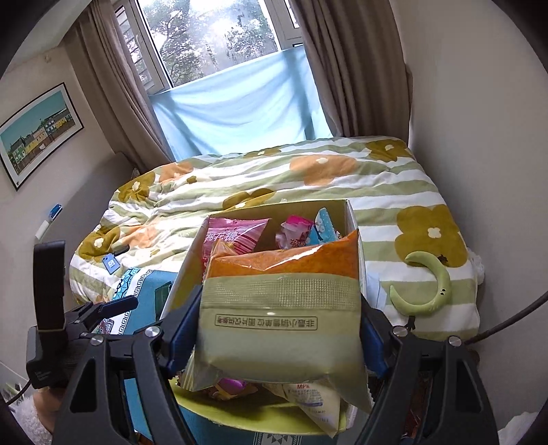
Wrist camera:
Estimate the true distance between the box located at (x=352, y=219) and the floral quilt located at (x=274, y=171). Use inches. Just the number. -> 29.2
Along the viewing direction, how far away is the floral quilt located at (x=274, y=171)? Use inches. Just the number. -> 37.1
the box located at (x=352, y=219) further than 6 inches from cam -> yep
I wonder if the point at (x=242, y=62) is further away from the camera than the point at (x=291, y=225). -> yep
Depth-wise, which is further back, the point at (x=448, y=307) or the point at (x=182, y=208)? -> point at (x=182, y=208)
How far is the point at (x=269, y=179) from me, looking through this camera? Use inches. Just the number. -> 36.1
Tell me if the point at (x=275, y=270) is beyond 5.7 inches from the camera. -> nope
20 inches: is the point at (x=268, y=57) farther than that from the camera? -> yep
